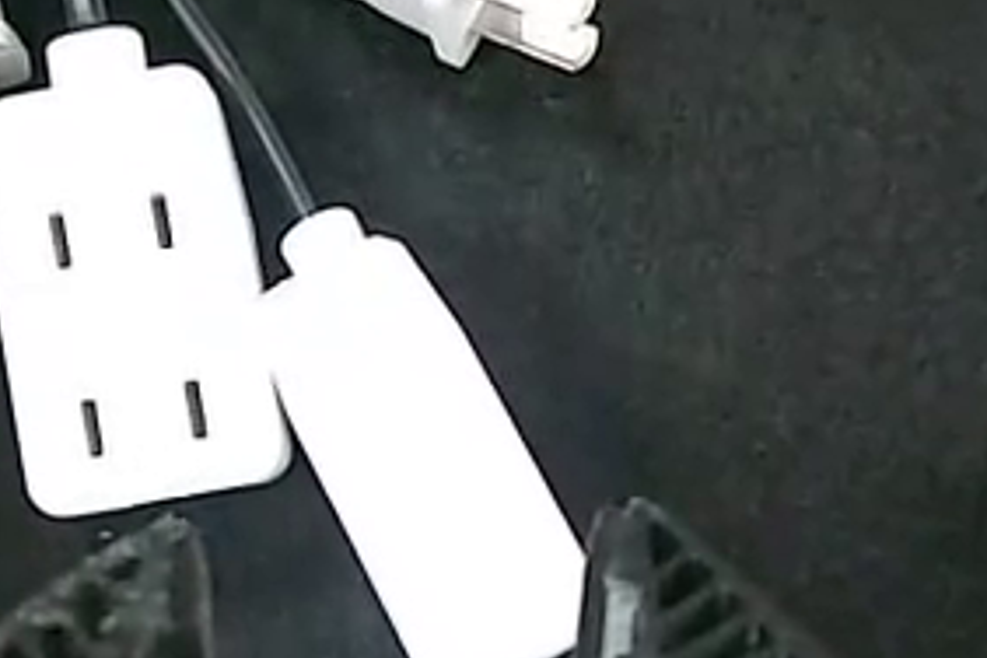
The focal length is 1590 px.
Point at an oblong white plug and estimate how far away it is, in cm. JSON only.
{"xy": [425, 456], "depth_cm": 16.4}
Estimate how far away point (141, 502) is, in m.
0.176
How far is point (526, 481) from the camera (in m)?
0.167
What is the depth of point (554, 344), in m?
0.193
